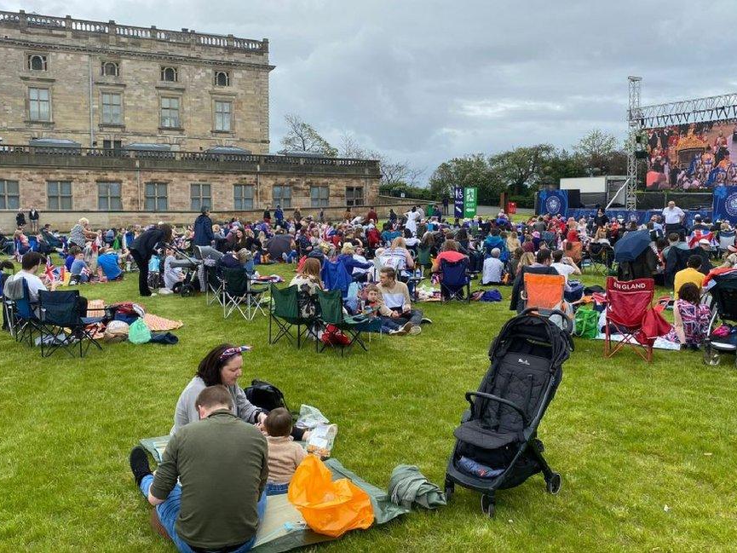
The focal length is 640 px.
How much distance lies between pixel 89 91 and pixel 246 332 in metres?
36.4

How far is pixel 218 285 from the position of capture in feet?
47.0

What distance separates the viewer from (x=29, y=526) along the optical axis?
474cm

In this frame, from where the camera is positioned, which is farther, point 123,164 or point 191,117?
point 191,117

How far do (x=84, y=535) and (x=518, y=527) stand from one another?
3.16 m

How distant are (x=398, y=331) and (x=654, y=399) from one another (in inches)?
177

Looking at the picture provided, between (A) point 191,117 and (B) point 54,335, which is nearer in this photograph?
(B) point 54,335

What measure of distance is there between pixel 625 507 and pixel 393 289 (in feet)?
22.2

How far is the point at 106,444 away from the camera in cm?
628

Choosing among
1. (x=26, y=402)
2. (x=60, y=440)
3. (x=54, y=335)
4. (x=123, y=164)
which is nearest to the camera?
(x=60, y=440)

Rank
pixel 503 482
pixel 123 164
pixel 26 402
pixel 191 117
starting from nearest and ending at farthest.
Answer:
1. pixel 503 482
2. pixel 26 402
3. pixel 123 164
4. pixel 191 117

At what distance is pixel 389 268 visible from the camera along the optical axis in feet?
37.4

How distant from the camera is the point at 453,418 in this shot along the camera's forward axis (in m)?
6.94

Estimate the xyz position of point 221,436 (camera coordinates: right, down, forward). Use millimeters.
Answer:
(-888, 970, 3875)

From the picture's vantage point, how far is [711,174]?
40.4 m

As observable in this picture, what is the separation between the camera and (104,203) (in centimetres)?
3607

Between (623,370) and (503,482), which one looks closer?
(503,482)

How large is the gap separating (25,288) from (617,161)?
188ft

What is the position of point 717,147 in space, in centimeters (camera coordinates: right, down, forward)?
(2134, -786, 3982)

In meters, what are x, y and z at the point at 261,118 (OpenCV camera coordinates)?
(-7.67, -11.34, 46.08)

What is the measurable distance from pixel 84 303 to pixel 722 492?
860 cm

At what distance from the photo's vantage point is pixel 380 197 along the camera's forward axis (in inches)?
1753

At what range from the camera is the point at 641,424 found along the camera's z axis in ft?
22.1
